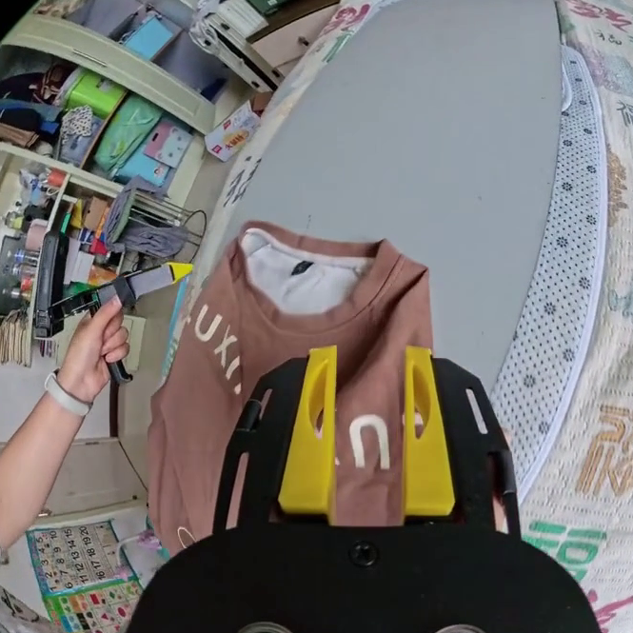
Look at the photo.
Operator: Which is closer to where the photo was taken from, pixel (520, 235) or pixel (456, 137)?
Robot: pixel (520, 235)
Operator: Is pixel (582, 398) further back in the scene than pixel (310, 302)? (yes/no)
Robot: no
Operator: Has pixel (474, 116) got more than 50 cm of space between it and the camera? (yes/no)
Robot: no
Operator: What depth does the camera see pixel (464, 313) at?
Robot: 19.5 cm
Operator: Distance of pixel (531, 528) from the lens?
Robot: 12.2 cm
